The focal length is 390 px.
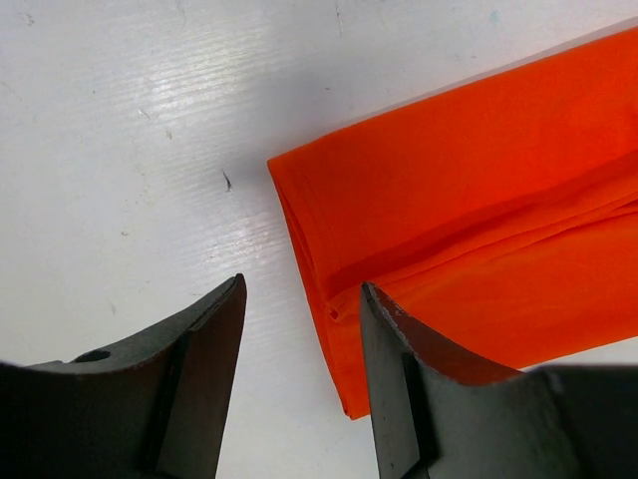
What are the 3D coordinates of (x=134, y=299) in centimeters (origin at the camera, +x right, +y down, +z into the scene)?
(-11.7, 3.7, 24.8)

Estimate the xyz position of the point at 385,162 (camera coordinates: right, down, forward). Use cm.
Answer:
(4.0, -4.7, 22.9)

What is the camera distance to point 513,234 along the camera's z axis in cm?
25.2

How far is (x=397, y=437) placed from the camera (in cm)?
8.1

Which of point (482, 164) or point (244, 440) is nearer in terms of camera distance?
point (482, 164)

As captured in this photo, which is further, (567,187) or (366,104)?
(567,187)

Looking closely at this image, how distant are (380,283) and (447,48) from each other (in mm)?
144

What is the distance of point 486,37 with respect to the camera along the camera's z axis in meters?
0.217

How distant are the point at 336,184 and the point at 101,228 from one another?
14.1 centimetres

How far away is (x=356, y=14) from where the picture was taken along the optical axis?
20.5cm

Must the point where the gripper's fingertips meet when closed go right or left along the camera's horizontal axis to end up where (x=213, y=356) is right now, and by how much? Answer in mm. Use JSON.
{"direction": "left", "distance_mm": 23}

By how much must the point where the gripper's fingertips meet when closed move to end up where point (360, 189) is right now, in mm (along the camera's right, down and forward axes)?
(31, -49, 83)

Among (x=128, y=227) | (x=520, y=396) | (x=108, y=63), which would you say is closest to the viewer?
(x=520, y=396)

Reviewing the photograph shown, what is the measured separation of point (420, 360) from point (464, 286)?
0.683 ft

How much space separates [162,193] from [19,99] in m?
0.083

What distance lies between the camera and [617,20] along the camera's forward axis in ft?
0.726

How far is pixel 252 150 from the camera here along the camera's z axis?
0.734ft

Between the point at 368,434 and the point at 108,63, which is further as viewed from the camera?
the point at 368,434

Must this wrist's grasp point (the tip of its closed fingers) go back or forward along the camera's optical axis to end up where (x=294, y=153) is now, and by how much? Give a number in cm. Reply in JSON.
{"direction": "forward", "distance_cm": 7.1}

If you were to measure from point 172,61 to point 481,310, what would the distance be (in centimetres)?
25.2

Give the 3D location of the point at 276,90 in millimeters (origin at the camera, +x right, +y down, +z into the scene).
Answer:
(-22, -83, 214)

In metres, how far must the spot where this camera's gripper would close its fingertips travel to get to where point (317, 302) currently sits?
0.113

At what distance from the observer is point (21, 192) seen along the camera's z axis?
0.710 ft

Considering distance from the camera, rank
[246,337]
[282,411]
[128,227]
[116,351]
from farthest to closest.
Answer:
1. [282,411]
2. [246,337]
3. [128,227]
4. [116,351]

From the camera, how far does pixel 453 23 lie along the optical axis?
0.212 meters

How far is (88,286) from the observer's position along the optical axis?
0.241m

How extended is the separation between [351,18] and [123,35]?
0.386 feet
